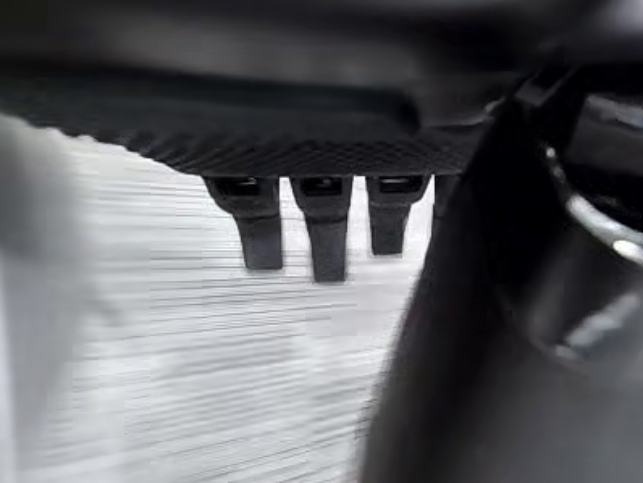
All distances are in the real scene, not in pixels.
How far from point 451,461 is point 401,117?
0.156 feet

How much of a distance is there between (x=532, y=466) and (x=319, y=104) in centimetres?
5.3

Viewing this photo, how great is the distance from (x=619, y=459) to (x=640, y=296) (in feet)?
0.073

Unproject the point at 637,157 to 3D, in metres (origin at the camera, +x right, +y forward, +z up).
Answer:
(0.036, 0.052, 0.010)

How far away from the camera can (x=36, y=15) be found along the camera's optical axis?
0.186ft

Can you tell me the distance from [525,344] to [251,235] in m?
0.121

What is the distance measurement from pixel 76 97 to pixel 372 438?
6.7cm

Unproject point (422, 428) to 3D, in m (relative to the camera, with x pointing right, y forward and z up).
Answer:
(0.015, 0.070, -0.027)

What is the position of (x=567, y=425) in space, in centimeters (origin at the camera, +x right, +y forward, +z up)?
(2.9, 5.6, -2.2)

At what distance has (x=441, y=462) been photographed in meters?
0.067

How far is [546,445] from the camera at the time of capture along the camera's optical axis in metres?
0.058

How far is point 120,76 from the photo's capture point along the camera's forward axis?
0.063 meters

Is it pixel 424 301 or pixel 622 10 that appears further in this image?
pixel 424 301

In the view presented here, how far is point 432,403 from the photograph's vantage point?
6.8 cm

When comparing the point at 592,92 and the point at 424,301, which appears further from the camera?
the point at 424,301

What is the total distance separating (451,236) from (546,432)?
2.7cm

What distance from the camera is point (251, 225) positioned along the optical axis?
0.518ft

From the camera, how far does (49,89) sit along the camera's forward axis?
0.066 m

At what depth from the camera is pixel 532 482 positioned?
6.0 centimetres

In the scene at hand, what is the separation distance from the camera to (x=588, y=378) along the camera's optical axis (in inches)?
2.07
